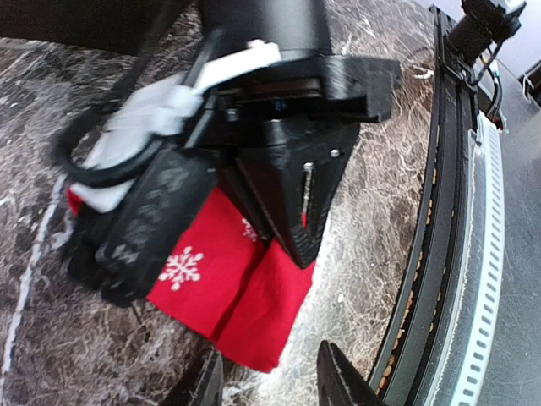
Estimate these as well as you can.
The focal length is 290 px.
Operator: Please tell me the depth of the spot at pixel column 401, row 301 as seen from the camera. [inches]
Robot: 7.1 in.
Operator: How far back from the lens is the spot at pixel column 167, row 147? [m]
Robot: 0.072 m.
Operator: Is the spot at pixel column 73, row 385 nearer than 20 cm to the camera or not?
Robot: Yep.
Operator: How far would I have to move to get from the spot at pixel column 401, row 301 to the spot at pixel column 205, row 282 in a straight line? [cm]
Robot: 13.4 cm.
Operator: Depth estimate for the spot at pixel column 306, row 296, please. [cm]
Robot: 16.5 cm.
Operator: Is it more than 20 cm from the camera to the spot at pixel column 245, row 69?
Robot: Nope.
